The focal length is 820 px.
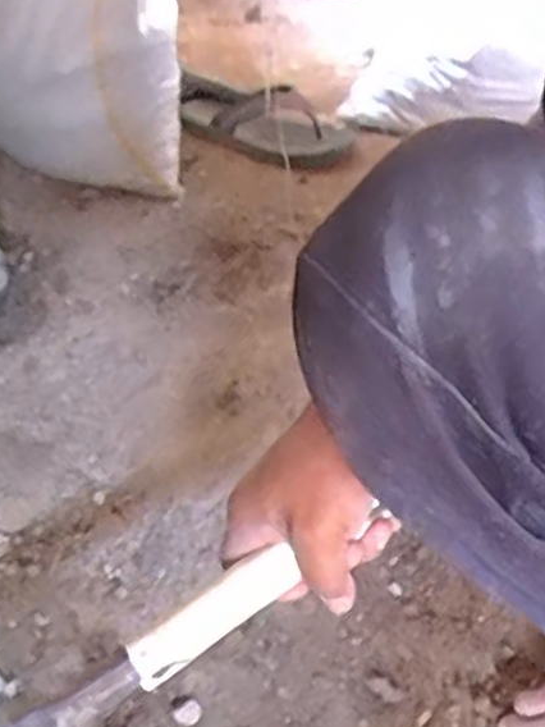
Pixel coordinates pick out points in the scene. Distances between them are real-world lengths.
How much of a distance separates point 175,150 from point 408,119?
298 mm

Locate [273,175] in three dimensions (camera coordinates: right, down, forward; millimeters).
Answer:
(2, -238, 1048)

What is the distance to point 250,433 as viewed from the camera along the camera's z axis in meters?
0.745

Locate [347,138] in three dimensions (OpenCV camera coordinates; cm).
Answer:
(10.0, -29.8, 108.9)

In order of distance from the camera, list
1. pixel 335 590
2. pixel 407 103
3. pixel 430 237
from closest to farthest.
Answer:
pixel 430 237, pixel 335 590, pixel 407 103

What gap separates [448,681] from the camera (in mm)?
598

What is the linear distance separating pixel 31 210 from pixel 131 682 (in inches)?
26.87

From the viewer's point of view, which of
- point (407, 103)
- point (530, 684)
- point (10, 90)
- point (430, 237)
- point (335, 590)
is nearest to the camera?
point (430, 237)

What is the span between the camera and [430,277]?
25.5cm

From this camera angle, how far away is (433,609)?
0.635 metres

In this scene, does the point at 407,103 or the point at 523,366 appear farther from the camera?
the point at 407,103

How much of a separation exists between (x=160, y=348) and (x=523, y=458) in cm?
59.8

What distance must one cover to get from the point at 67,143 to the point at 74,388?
362 mm

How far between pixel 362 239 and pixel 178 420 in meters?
0.491

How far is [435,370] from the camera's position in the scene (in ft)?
0.873

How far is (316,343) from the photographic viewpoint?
0.297m

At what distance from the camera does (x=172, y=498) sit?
688 millimetres

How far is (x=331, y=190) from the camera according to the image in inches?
41.31

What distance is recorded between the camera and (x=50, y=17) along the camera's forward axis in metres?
0.837

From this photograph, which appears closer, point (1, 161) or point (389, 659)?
point (389, 659)

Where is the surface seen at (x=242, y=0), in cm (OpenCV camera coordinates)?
(-4.6, -57.4, 131.4)

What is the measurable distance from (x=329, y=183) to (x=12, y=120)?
38.2cm

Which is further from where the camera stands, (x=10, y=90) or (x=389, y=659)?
(x=10, y=90)
